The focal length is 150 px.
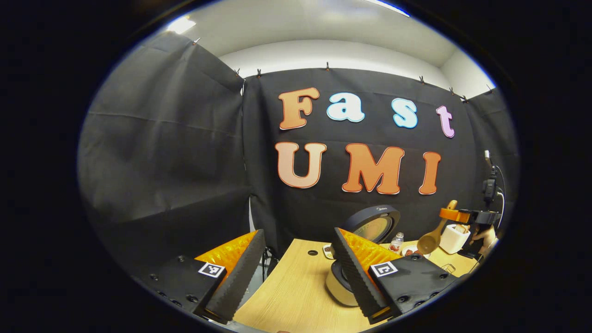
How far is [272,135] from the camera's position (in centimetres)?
95.0

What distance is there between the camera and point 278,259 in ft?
3.642

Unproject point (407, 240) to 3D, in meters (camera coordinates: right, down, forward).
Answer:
(0.772, 0.568, 0.697)

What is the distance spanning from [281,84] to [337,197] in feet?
3.136

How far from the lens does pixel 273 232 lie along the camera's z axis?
1077 mm

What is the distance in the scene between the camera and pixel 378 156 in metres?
0.755

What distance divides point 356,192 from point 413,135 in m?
0.551

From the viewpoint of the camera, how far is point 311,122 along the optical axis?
861mm

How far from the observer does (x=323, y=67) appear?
83.5 centimetres

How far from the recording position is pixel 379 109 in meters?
0.742

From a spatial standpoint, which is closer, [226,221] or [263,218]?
[226,221]

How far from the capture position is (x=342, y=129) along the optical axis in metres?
0.812

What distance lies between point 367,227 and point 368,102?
0.806m

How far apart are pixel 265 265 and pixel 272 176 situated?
1067 millimetres

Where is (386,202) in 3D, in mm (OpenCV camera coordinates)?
(544, 231, 752)

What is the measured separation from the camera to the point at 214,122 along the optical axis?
2.270 ft

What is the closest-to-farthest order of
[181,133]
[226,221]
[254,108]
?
[181,133] → [226,221] → [254,108]

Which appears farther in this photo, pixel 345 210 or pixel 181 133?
pixel 345 210

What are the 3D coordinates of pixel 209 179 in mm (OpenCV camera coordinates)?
(-442, 61, 657)

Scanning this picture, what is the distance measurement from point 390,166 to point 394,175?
0.211 feet

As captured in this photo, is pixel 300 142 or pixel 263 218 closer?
pixel 300 142

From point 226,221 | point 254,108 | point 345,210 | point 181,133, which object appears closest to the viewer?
point 181,133

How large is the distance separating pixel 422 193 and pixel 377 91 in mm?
803
